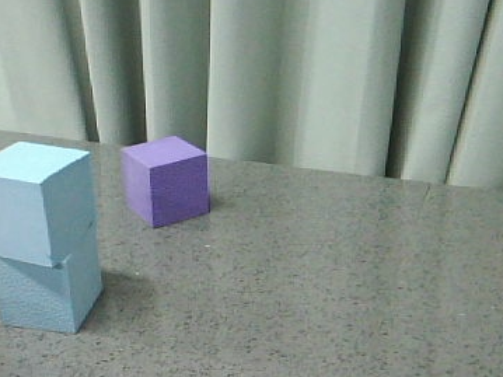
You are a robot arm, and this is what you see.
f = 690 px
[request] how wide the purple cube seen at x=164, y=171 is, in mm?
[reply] 79mm
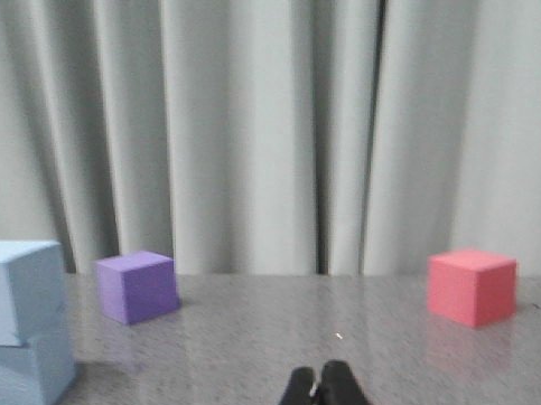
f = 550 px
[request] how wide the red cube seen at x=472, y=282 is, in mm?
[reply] 84mm
